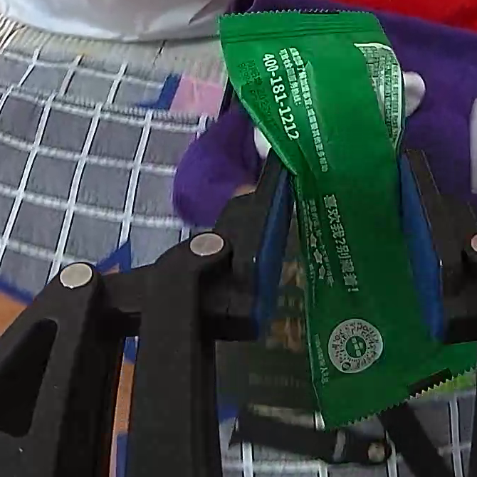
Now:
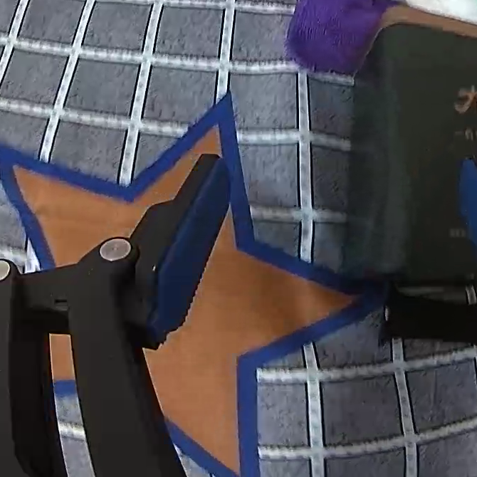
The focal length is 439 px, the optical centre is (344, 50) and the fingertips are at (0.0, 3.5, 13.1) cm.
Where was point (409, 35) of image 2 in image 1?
[248, 211]
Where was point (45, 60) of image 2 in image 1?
out of view
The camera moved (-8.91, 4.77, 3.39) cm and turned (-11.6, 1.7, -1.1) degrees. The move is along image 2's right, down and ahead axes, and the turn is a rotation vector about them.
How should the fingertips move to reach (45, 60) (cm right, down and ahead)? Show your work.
Match in image 1: out of view, so can't triangulate
Estimated depth ≈ 19.6 cm
Right of the camera ≈ -16.1 cm
Down from the camera ≈ 0.5 cm
From the fingertips = (right, down, depth) − fingertips = (-16.1, 0.5, 19.6) − (0.0, 3.5, 13.1) = (-16.1, -3.0, 6.5) cm
Is that point where the fingertips would close? no
